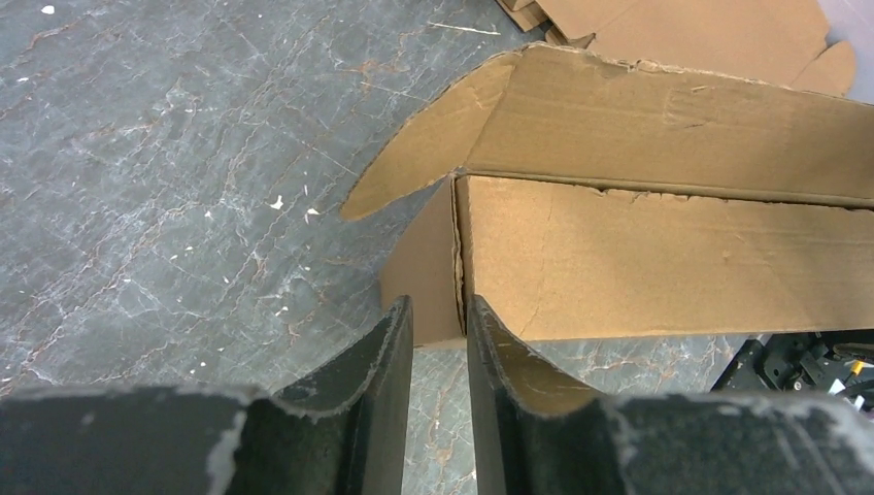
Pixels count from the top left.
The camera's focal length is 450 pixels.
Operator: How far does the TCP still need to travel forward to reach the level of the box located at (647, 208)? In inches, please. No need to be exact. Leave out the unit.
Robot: 2
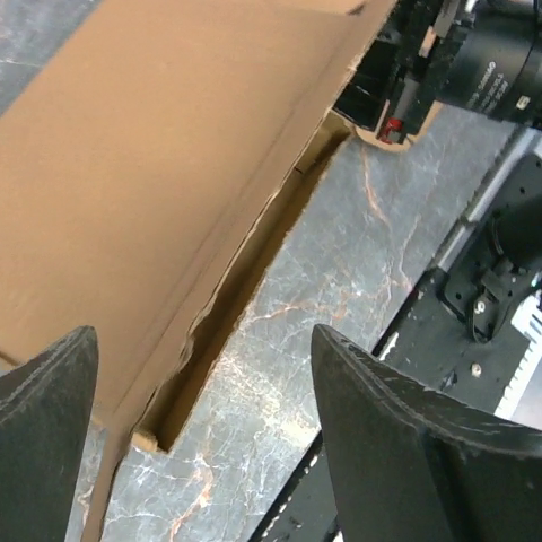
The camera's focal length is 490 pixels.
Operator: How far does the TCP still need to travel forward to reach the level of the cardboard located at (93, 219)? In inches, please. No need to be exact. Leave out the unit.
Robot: 4
